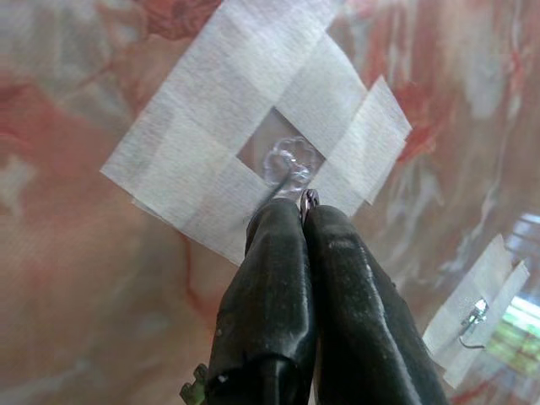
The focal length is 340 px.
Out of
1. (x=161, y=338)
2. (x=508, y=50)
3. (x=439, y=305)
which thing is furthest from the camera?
(x=439, y=305)

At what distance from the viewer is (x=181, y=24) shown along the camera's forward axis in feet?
0.338

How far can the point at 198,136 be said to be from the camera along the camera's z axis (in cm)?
11.6

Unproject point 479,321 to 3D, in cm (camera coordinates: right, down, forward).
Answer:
(16.2, 9.4, 25.7)

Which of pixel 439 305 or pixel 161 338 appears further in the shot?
pixel 439 305

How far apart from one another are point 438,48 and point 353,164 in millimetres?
68

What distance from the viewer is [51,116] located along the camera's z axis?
9.5 centimetres

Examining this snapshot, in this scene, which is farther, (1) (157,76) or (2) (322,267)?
(1) (157,76)

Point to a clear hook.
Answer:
[290,161]

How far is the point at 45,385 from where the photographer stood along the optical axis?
118 mm

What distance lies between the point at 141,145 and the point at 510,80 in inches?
7.89

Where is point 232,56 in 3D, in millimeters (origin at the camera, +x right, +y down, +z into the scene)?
(-12, -47, 113)

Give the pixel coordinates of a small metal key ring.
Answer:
[308, 197]

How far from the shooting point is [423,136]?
0.169 metres

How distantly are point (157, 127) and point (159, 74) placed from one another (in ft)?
0.053

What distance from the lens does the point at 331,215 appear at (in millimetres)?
85

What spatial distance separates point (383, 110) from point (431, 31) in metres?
0.042

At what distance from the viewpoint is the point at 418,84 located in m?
0.156

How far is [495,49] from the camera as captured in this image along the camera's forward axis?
0.176 meters
